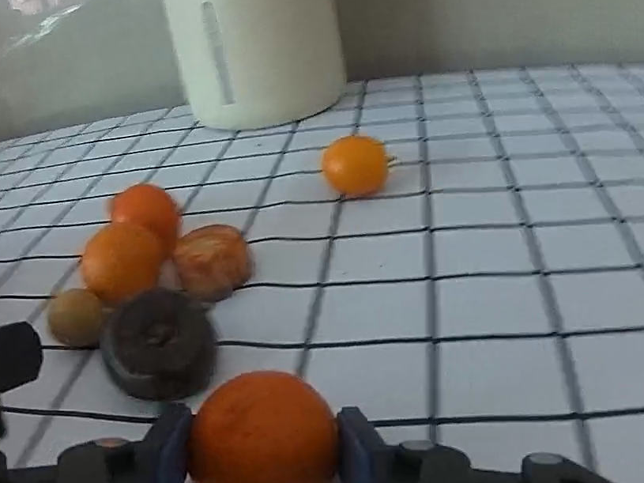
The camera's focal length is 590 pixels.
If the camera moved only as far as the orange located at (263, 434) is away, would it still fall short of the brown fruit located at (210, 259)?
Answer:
yes
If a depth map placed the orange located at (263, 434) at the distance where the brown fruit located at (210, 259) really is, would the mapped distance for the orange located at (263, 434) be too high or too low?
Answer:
too high
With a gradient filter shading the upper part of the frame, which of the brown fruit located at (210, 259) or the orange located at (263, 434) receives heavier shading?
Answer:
the brown fruit
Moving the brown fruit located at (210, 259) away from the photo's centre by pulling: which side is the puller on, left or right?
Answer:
left
